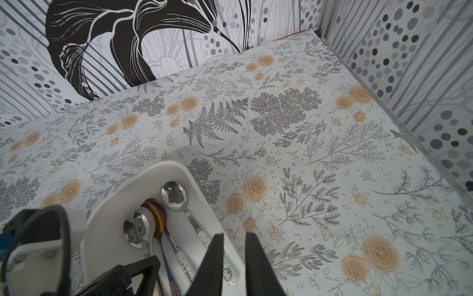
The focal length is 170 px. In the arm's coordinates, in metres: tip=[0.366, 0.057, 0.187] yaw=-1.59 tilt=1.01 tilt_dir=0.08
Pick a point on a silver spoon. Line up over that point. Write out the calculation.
Silver spoon: at (173, 193)
Going straight down, the gripper lands at: (254, 249)
Offset right in the picture ≈ -0.126 m
Offset up in the picture ≈ 0.074 m
Picture right, in the arm's axes = (cos(yaw), sin(yaw)) = (cos(-1.59), sin(-1.59)) = (-0.019, -1.000)
Picture up, in the arm's axes = (-sin(yaw), cos(yaw)) = (1.000, -0.019)
Move = offset right × picture right + offset up × picture up = -0.126 × (-0.019, -1.000) + 0.074 × (1.000, -0.019) = (0.076, 0.125) m
Goal = tip + move = (0.366, 0.057) + (0.076, 0.125) = (0.442, 0.182) m
Distance to move = √(0.076² + 0.125²) = 0.146 m
Lined up already (within 0.02 m)? 0.146 ≥ 0.02, so no
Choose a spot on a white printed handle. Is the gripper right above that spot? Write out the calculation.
White printed handle: at (230, 276)
Going straight down, the gripper lands at: (254, 249)
Offset right in the picture ≈ -0.031 m
Offset up in the picture ≈ -0.030 m
Picture right, in the arm's axes = (cos(yaw), sin(yaw)) = (cos(-1.59), sin(-1.59)) = (-0.019, -1.000)
Picture up, in the arm's axes = (-sin(yaw), cos(yaw)) = (1.000, -0.019)
Move = offset right × picture right + offset up × picture up = -0.031 × (-0.019, -1.000) + (-0.030) × (1.000, -0.019) = (-0.029, 0.032) m
Goal = tip + move = (0.366, 0.057) + (-0.029, 0.032) = (0.337, 0.089) m
Distance to move = √((-0.029)² + 0.032²) = 0.043 m
Lined up (within 0.02 m)? 0.043 ≥ 0.02, so no
